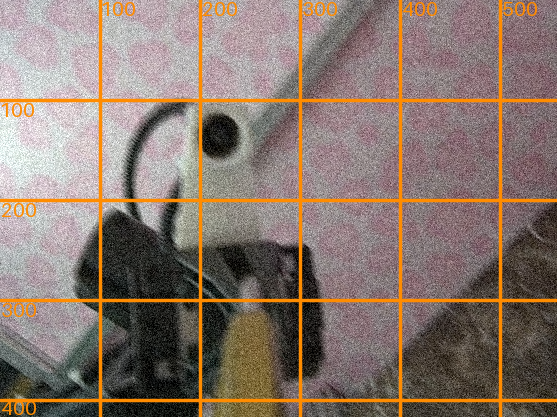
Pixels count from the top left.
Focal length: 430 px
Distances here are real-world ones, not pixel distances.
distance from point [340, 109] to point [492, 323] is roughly 352 mm
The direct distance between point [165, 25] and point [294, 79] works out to 206 mm.
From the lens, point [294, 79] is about 621 mm away.
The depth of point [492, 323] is 589 mm.
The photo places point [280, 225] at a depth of 712 mm.
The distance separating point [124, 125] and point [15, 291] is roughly 334 mm.
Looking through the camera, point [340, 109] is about 670 mm away.
